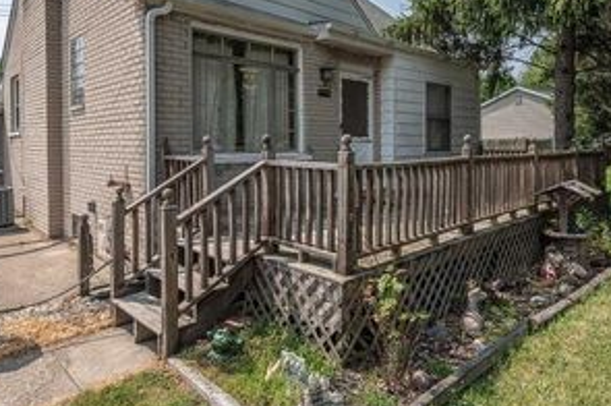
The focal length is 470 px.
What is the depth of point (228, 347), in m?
3.88
